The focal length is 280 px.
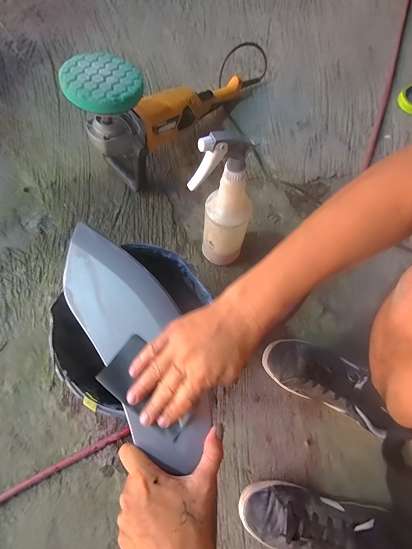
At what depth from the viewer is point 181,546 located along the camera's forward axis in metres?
0.24

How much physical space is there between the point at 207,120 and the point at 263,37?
0.34 metres

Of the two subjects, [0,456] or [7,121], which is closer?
[0,456]

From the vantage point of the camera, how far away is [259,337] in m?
0.30

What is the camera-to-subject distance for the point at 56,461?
48.7 centimetres

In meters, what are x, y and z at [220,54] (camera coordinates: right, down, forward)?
(0.036, -0.614, 0.856)

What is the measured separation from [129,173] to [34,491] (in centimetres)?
68.9

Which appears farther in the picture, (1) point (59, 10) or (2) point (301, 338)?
(1) point (59, 10)

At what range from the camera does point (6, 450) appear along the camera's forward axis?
1.616ft

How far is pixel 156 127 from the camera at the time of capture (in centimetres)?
61.2

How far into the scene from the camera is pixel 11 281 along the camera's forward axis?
60.9 cm

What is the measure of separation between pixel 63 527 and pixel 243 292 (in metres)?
0.56

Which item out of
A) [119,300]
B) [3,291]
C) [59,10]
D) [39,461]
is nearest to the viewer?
[119,300]

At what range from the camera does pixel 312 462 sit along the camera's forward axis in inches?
20.50

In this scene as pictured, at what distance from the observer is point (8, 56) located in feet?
2.68

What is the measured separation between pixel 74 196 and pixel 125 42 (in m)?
0.52

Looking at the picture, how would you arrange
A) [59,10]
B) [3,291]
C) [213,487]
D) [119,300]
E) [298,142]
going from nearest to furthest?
[213,487] < [119,300] < [3,291] < [298,142] < [59,10]

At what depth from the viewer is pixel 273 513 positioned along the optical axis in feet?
1.49

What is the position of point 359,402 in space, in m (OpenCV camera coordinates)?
(0.256, 0.218, 0.464)

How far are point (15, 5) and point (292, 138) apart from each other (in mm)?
929

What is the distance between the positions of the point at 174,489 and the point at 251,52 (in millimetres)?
1027

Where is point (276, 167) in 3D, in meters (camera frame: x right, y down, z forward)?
(0.173, -0.261, 0.735)
